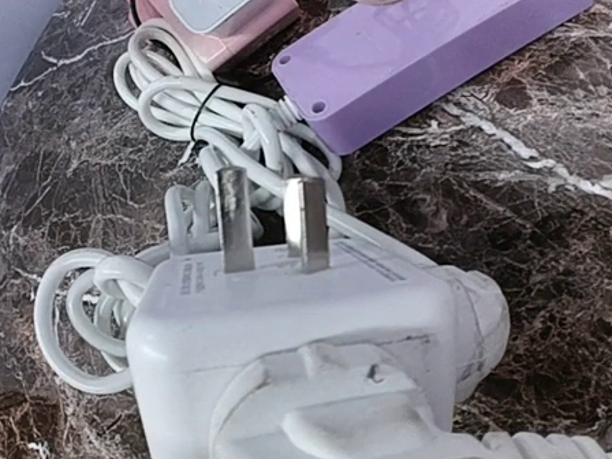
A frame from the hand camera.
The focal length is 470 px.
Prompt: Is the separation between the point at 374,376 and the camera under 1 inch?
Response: no

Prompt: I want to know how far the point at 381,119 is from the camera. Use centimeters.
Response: 19.5 centimeters

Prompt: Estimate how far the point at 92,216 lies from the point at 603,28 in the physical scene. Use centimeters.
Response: 32.8 centimeters

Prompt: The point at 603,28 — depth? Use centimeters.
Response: 17.6 centimeters

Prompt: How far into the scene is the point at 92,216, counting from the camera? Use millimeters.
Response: 305 millimeters

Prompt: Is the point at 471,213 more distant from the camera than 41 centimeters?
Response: no

